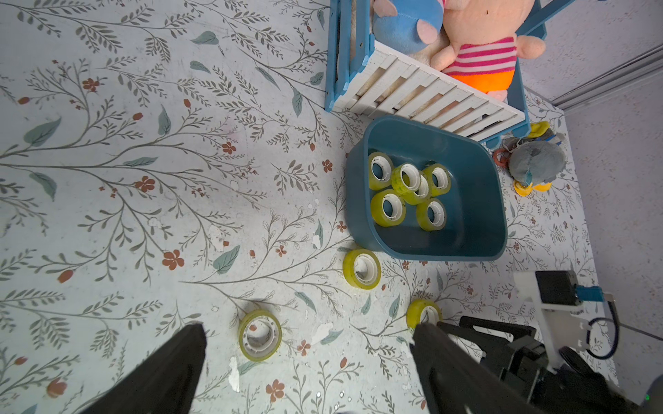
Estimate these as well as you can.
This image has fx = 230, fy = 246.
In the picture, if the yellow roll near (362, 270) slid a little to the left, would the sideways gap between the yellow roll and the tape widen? No.
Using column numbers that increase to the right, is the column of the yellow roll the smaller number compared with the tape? No.
